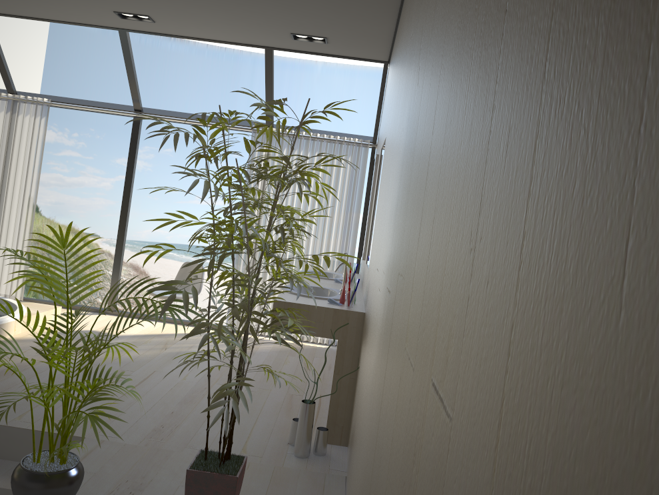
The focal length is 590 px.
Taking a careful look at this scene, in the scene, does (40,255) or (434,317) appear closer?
(434,317)

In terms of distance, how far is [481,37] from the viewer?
773 mm

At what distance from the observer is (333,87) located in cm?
1608

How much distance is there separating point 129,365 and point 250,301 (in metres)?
2.49

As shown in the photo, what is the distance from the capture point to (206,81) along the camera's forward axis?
52.3ft

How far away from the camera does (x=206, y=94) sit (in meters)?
16.0

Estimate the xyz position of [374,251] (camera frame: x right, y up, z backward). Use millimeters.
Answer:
(249, -19, -3294)

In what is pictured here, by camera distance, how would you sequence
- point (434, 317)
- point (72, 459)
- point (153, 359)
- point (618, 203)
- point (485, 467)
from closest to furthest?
1. point (618, 203)
2. point (485, 467)
3. point (434, 317)
4. point (72, 459)
5. point (153, 359)

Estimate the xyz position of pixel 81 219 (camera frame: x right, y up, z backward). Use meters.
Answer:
(-6.36, 0.73, -15.16)

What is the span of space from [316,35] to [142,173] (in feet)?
39.3

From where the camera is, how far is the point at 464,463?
0.59 m

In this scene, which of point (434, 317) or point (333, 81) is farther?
point (333, 81)

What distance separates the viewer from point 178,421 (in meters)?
3.49

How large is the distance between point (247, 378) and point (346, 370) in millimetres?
1315

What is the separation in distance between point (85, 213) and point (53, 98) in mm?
9757

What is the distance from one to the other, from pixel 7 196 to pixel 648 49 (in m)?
6.67

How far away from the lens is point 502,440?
47cm

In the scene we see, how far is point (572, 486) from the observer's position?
1.08ft

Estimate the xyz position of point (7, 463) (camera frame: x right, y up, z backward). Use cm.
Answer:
(-164, -110, -309)

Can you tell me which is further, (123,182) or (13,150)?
(123,182)

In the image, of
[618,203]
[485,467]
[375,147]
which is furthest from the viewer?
[375,147]

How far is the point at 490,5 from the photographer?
738 mm

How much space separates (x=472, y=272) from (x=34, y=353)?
4.51 m
